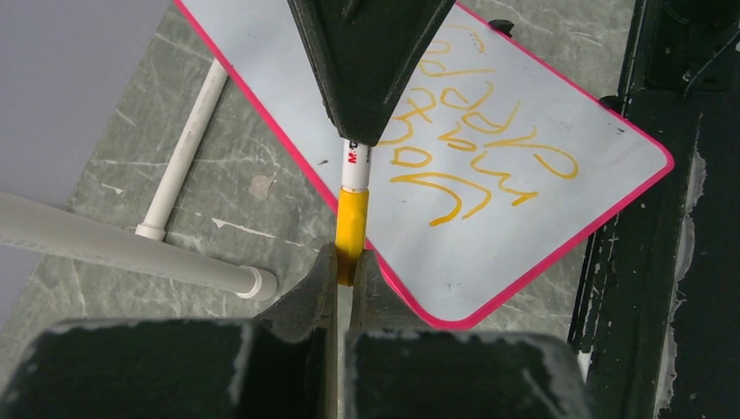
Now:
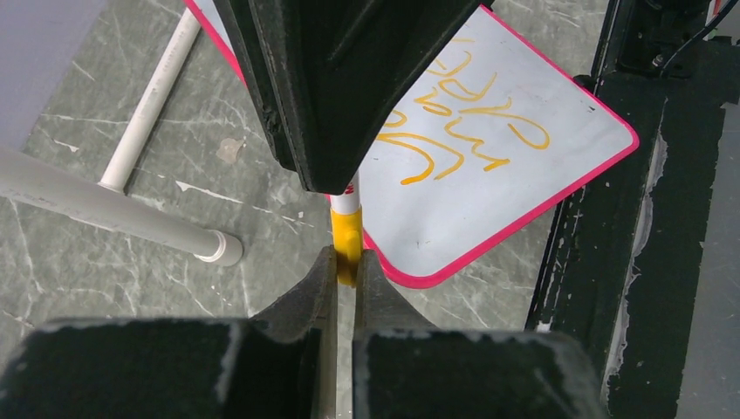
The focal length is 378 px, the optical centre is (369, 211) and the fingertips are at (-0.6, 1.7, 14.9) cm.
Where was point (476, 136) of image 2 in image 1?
[502, 170]
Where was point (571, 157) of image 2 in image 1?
[601, 184]
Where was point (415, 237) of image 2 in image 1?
[446, 280]
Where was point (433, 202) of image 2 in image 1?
[462, 243]
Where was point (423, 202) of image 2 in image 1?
[452, 243]
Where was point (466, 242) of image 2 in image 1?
[497, 282]
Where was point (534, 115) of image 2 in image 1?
[560, 143]
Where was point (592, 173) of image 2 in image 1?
[624, 200]
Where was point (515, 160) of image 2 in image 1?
[543, 192]
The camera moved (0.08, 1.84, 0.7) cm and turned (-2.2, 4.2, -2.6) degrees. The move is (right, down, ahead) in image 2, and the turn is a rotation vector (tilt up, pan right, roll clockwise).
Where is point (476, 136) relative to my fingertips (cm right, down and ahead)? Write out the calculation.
Match in image 1: (502, 170)
Lens distortion: small
Corrected for the turn = (502, 170) rotated by (2.2, -4.2, 2.6) degrees = (474, 162)
Disparity in y = 162 - 136 = 26 px
Pixels from centre = 162 - 211 = -49 px
Depth = (focal length * move down - pixels from centre * move ahead) / disparity = (378 * 1.84 - (-49) * 0.7) / 26 = (695.52 - (-34.3)) / 26 = 729.82 / 26 = 28.1 cm
Right of the camera = (x - centre x) * depth / focal length = (476 - 369) * 28.1 / 378 = 8.0 cm
Down from the camera = (y - centre y) * depth / focal length = (136 - 211) * 28.1 / 378 = -5.6 cm
Offset = (right, down, depth) - fingertips = (8.0, -5.6, 28.1) - (-0.6, 1.7, 14.9) = (8.6, -7.3, 13.2) cm
Would the fingertips close on that exact spot? no
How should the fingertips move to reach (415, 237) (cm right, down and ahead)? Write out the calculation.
Match in image 1: (446, 280)
Lens distortion: small
Corrected for the turn = (446, 280) rotated by (2.2, -4.2, 2.6) degrees = (414, 267)
Disparity in y = 267 - 237 = 30 px
Pixels from centre = 267 - 211 = 56 px
Depth = (focal length * move down - pixels from centre * move ahead) / disparity = (378 * 1.84 - 56 * 0.7) / 30 = (695.52 - 39.2) / 30 = 656.32 / 30 = 21.9 cm
Right of the camera = (x - centre x) * depth / focal length = (415 - 369) * 21.9 / 378 = 2.7 cm
Down from the camera = (y - centre y) * depth / focal length = (237 - 211) * 21.9 / 378 = 1.5 cm
Offset = (right, down, depth) - fingertips = (2.7, 1.5, 21.9) - (-0.6, 1.7, 14.9) = (3.3, -0.2, 7.0) cm
Would the fingertips close on that exact spot? no
